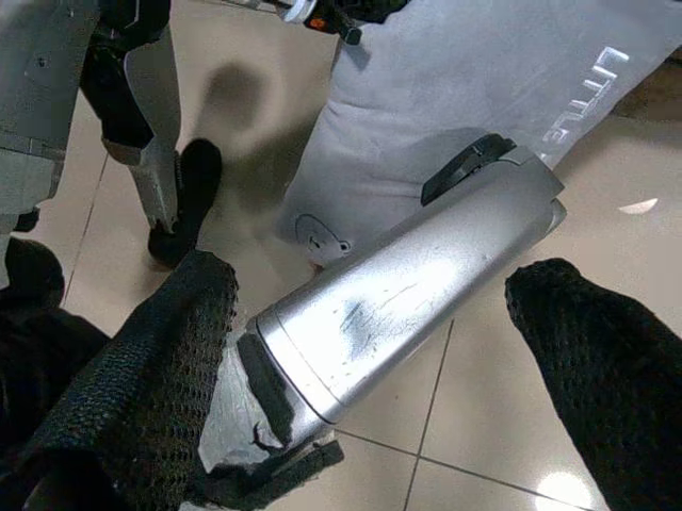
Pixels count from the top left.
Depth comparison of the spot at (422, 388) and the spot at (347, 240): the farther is the spot at (422, 388).
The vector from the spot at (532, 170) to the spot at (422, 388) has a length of 39.1 cm.
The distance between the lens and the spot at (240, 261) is 61.4 cm.
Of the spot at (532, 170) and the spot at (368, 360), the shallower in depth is the spot at (368, 360).
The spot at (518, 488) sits 55.2 cm from the camera.
